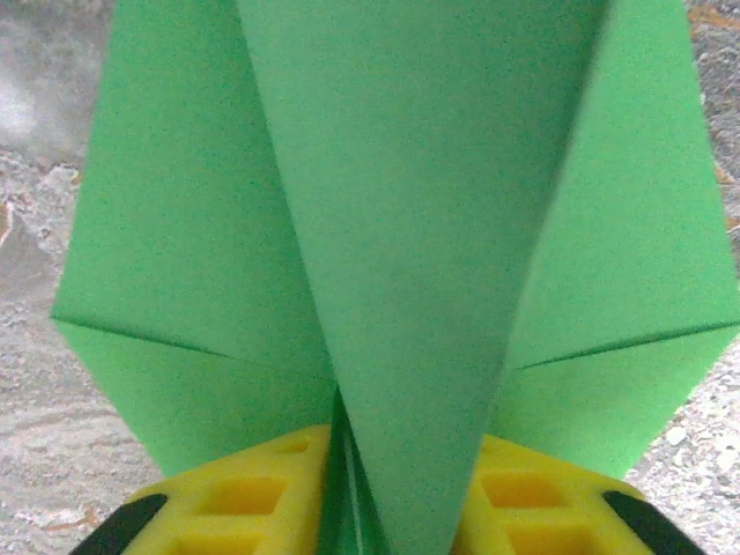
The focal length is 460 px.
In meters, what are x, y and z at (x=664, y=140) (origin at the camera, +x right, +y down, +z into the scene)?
(0.046, -0.022, 0.072)

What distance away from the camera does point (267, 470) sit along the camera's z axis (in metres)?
0.07

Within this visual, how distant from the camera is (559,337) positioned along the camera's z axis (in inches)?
3.13

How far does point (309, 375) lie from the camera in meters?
0.08

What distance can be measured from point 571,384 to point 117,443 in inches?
3.63

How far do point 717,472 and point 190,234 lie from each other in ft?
0.38

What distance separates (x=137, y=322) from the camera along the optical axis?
0.08 metres

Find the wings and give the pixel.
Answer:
(406, 231)

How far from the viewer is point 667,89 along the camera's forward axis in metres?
0.07

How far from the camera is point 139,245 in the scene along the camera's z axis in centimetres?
7.6

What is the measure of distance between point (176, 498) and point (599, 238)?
0.247ft

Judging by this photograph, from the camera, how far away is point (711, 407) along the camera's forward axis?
0.302 ft

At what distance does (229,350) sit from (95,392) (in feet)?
0.12

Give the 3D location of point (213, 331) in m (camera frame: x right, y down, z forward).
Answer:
(-0.027, 0.009, 0.077)

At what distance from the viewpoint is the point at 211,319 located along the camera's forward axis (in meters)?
0.08
